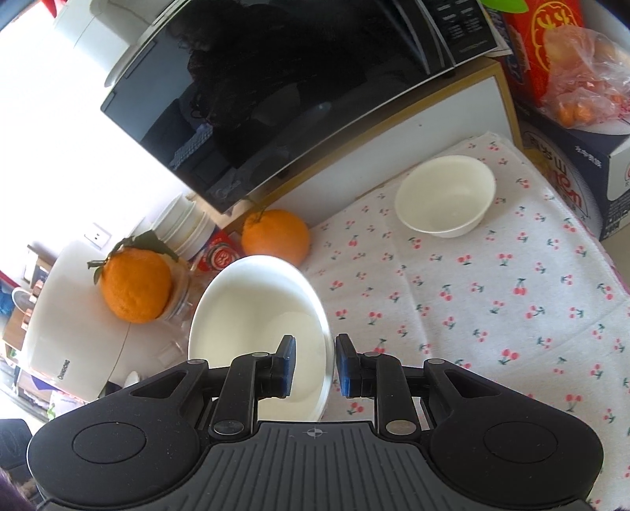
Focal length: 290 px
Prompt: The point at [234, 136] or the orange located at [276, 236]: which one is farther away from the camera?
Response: The orange located at [276, 236]

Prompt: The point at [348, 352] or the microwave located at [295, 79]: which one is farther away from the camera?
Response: The microwave located at [295, 79]

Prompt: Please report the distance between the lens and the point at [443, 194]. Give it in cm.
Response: 32.9 centimetres

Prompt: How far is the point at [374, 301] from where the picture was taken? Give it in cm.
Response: 32.0 centimetres

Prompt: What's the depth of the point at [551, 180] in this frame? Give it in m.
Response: 0.474 metres

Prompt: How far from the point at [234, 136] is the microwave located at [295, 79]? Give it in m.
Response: 0.102 metres

